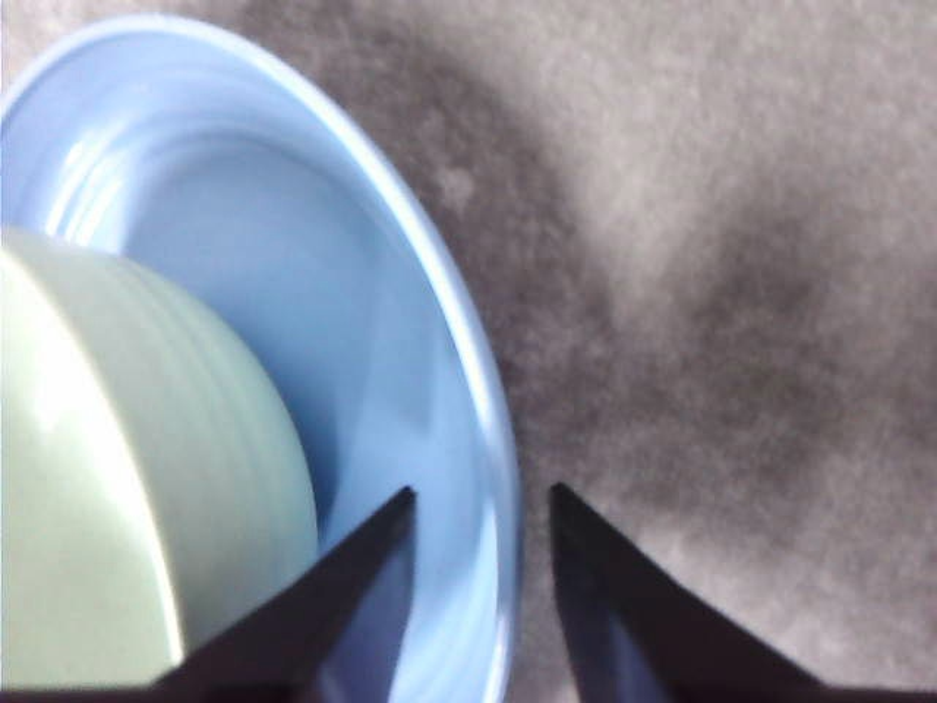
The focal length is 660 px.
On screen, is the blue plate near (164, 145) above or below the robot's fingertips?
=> above
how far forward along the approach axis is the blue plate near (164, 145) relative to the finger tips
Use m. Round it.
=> roughly 0.06 m
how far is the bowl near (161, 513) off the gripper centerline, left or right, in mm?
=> left 47 mm
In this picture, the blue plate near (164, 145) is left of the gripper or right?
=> left
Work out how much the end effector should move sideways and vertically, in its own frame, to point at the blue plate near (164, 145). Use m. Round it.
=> left 0.08 m, up 0.06 m
